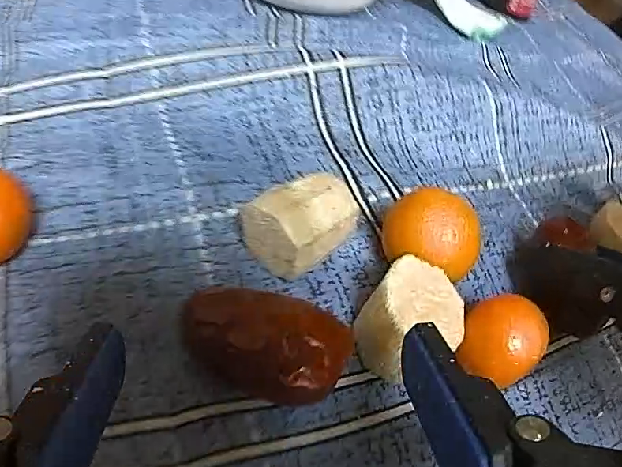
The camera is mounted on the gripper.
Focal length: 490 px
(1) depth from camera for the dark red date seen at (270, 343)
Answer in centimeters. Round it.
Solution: Roughly 12 centimeters.
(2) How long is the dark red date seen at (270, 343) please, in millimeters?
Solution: It's 47 millimeters long.
